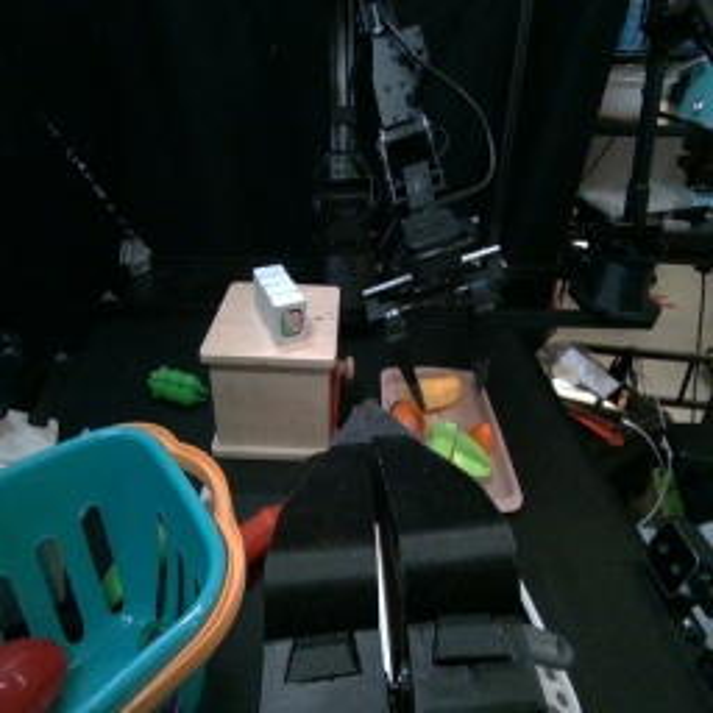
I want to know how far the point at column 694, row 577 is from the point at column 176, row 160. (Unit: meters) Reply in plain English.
Looks like 0.92 meters.

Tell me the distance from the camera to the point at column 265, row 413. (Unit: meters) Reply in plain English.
Approximately 0.51 meters.

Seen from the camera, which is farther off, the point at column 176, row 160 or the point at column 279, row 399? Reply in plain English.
Looks like the point at column 176, row 160.

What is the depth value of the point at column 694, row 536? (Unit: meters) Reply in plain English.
The point at column 694, row 536 sits about 0.40 meters away.

